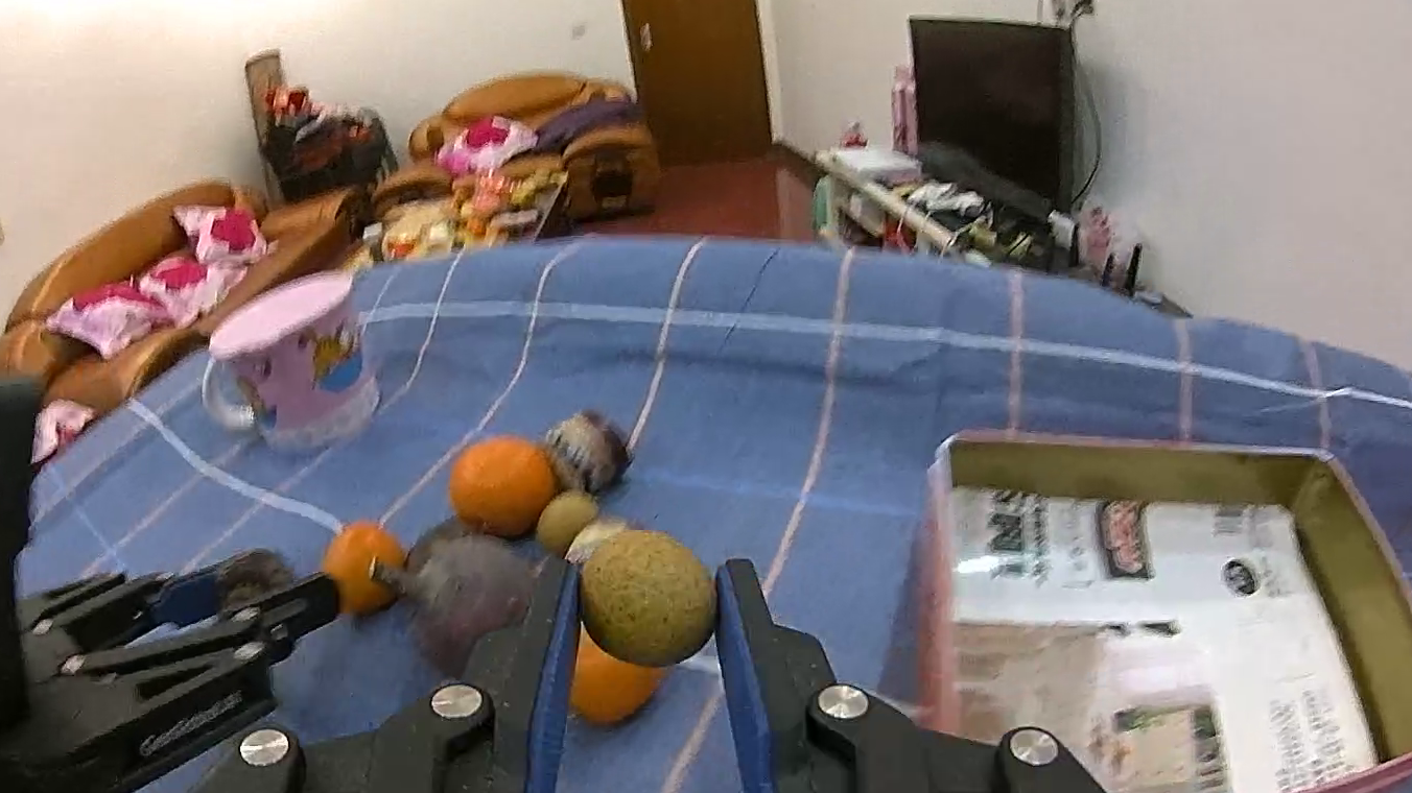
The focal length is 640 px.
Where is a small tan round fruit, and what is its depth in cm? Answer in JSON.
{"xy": [648, 599], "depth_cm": 10.8}
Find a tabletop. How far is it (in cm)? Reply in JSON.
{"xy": [844, 364], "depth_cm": 29.4}
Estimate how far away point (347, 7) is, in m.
3.35
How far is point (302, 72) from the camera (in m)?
3.53
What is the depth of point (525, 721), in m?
0.07
